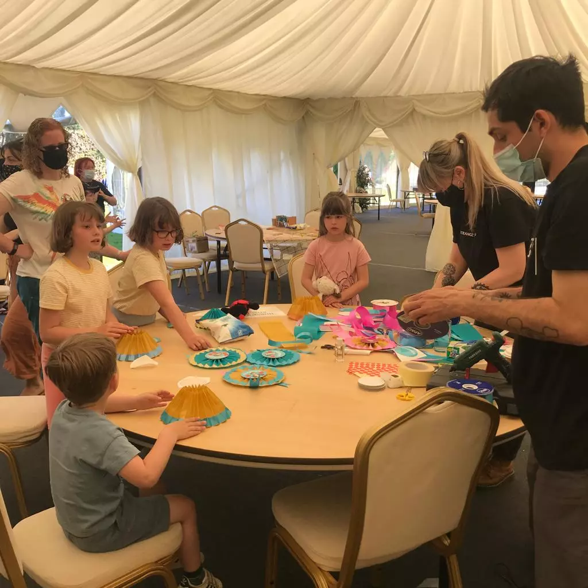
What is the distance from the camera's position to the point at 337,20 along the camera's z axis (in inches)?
193

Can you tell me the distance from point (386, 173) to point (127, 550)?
799 inches

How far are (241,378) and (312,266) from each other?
5.09 feet

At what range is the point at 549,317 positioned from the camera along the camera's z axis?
1112mm

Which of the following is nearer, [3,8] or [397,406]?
[397,406]

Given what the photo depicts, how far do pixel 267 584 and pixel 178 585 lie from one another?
0.39 meters

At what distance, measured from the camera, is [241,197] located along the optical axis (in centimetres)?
820

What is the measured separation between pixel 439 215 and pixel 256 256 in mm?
3174

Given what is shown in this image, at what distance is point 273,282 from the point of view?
7109 mm

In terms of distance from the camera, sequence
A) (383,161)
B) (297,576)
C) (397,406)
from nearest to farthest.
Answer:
(397,406) → (297,576) → (383,161)

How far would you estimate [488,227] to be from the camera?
7.47 feet

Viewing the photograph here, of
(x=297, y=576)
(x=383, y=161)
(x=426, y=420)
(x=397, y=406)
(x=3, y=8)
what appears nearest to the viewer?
(x=426, y=420)

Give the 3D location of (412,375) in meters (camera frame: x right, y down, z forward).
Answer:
(0.41, 0.28, 1.76)

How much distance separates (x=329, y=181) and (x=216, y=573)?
7891 millimetres

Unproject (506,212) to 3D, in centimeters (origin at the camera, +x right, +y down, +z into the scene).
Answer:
(92, -36, 220)

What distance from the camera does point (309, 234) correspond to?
5988 millimetres

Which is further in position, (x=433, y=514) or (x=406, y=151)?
(x=406, y=151)

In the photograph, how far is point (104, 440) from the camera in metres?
1.34

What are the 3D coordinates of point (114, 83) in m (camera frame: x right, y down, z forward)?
(-2.16, -2.54, 6.08)

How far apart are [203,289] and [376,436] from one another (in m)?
5.79

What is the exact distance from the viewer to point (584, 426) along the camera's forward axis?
117 centimetres

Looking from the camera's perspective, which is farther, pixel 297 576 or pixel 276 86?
pixel 276 86

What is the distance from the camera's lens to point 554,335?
1108 mm
